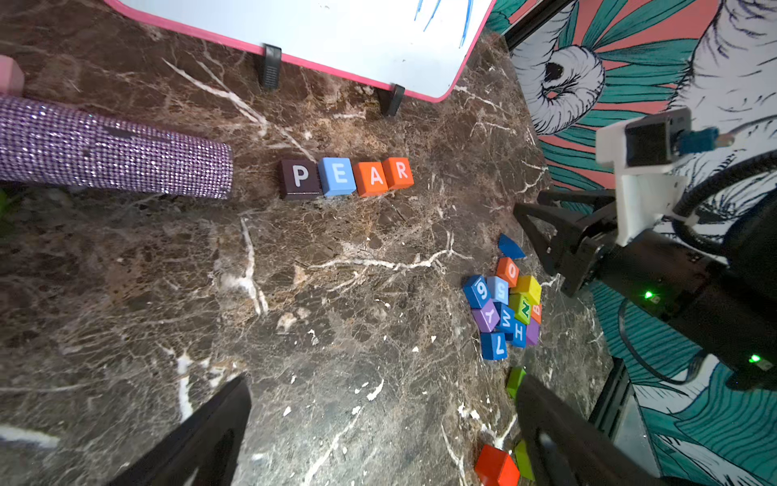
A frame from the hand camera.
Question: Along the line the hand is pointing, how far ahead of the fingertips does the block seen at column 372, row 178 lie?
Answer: 0.210 metres

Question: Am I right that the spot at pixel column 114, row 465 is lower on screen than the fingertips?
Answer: yes

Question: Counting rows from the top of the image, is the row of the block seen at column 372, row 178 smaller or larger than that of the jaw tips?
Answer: smaller

